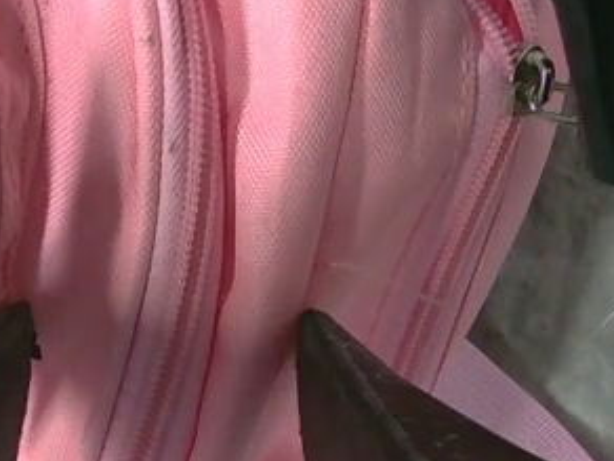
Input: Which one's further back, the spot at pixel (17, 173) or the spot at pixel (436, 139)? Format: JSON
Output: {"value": "spot at pixel (436, 139)"}
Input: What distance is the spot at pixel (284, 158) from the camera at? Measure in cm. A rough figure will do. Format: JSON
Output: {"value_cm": 14}
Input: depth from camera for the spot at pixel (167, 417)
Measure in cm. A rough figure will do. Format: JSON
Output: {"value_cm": 15}
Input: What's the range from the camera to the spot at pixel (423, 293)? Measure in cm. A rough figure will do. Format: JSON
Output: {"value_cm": 18}
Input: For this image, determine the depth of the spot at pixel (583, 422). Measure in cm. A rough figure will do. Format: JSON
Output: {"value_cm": 25}
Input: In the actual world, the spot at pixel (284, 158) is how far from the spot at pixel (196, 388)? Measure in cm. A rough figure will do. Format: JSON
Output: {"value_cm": 4}
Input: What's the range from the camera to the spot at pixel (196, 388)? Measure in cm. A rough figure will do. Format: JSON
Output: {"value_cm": 15}
